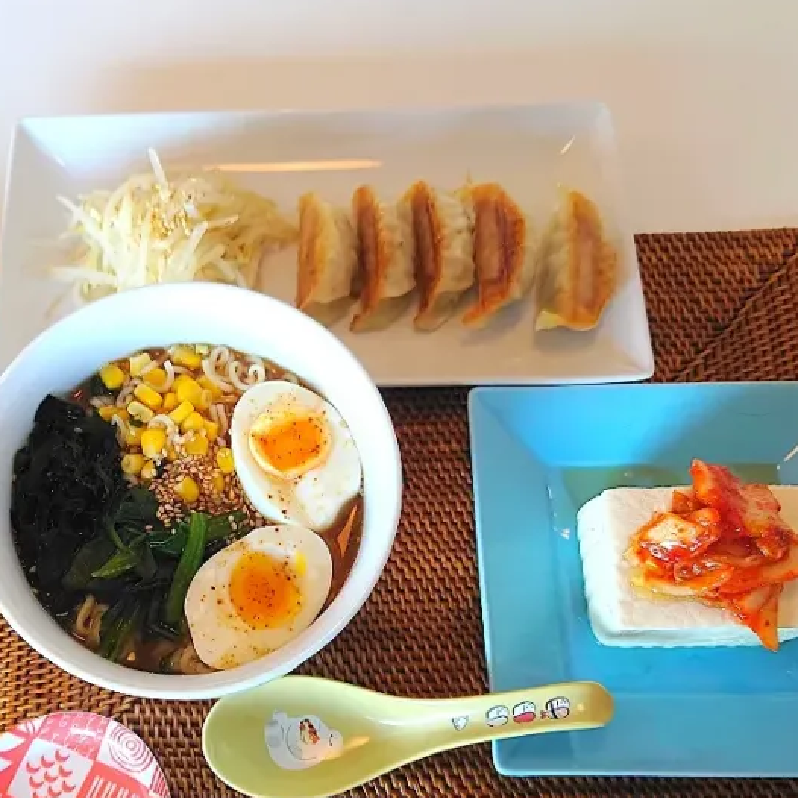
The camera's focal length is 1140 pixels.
Input: The blue square plate near column 712, row 684 and the white ramen bowl near column 131, row 337: distance, in cm?
Output: 24.2 cm
Input: What's nearer the camera in this picture, the white ramen bowl or the white rectangular plate near column 336, row 176?
Output: the white ramen bowl
Input: what is distance of the woven rattan placemat near column 445, row 654 to the camera
(Unit: cm)
Output: 42.6 cm
